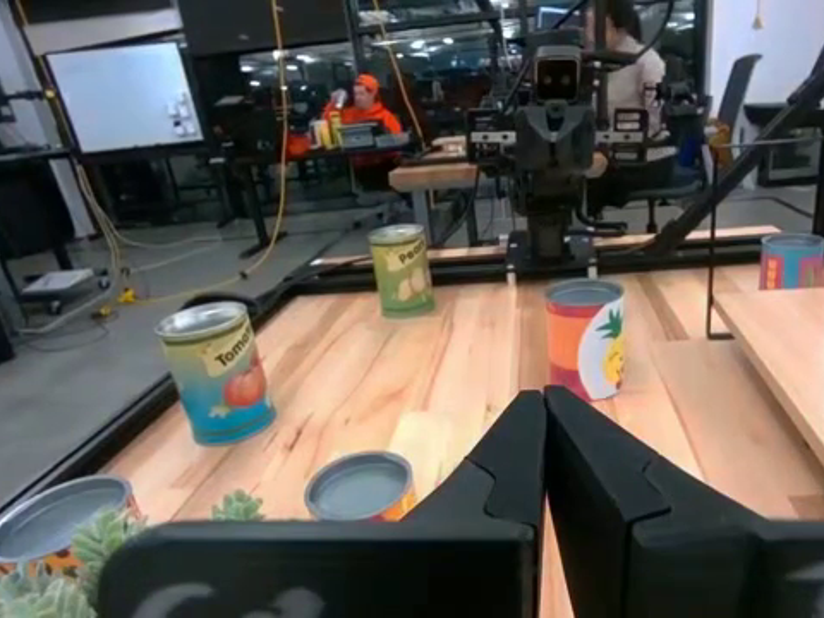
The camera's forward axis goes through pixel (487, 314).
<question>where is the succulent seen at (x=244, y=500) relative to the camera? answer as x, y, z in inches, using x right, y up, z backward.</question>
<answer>(-3.4, -2.6, -7.8)</answer>
